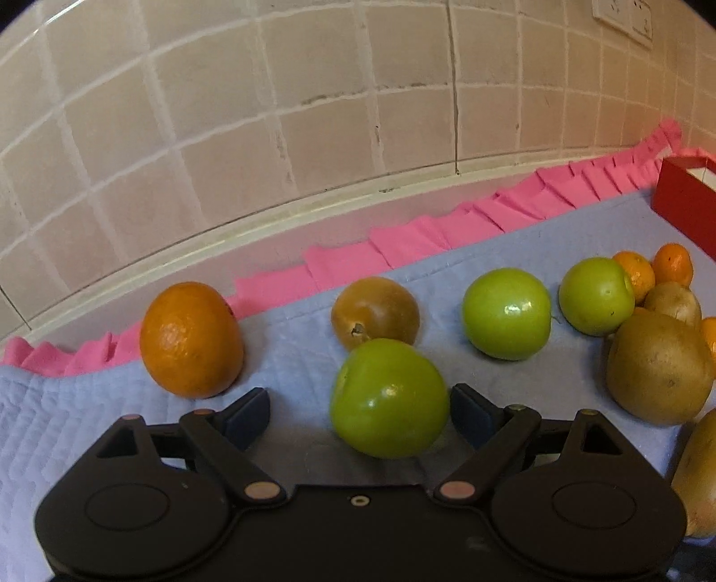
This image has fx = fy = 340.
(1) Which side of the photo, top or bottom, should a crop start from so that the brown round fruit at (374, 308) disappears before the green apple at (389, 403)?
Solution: Top
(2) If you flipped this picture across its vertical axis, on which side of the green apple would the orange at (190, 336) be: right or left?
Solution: Right
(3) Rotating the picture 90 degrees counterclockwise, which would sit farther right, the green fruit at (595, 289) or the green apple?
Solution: The green apple
